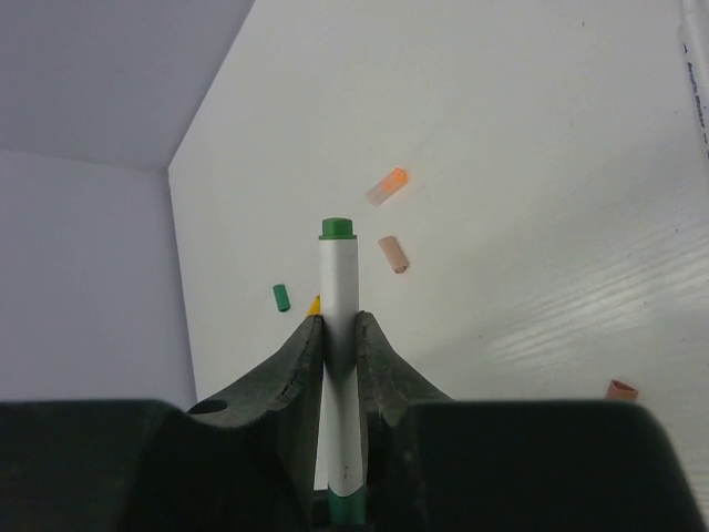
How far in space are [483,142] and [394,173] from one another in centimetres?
7.8

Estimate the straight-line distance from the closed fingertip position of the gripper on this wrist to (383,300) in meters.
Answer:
0.215

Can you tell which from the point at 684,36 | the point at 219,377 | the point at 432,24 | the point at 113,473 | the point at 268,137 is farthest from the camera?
the point at 219,377

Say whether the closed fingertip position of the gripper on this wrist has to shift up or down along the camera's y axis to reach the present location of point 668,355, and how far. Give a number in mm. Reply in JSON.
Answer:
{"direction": "down", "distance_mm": 22}

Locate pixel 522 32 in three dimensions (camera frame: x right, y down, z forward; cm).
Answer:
(10.3, -14.7, 27.0)

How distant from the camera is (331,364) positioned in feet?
0.461

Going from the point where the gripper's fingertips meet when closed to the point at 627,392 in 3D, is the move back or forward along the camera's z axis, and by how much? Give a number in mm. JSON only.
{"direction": "forward", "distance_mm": 68}

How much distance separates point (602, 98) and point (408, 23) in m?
0.181

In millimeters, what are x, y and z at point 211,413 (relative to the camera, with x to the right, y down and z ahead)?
(-23, 23, 70)

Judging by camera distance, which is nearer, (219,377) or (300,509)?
(300,509)

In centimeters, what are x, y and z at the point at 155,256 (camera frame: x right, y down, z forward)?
(-35.7, -2.2, 77.5)

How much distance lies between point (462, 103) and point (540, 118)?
0.063 meters

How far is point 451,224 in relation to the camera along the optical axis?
1.018ft

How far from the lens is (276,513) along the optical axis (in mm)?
69

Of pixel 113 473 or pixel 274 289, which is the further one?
pixel 274 289

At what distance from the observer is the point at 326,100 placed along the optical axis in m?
0.436

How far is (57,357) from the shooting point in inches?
24.48

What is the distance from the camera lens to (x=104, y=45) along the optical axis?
0.574 m

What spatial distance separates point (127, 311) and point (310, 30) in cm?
51.9

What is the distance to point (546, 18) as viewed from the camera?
0.258 meters

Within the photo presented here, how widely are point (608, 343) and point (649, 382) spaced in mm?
26

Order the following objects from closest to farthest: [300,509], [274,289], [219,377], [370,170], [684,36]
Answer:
[300,509]
[684,36]
[370,170]
[274,289]
[219,377]

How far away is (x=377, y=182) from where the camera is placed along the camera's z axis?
37.3 centimetres

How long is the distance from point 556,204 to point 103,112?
697mm

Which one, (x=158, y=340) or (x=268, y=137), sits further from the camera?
(x=158, y=340)

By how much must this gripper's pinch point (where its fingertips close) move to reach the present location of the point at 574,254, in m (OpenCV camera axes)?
(0.126, -0.027, 0.093)

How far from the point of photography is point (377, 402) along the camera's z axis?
7.7cm
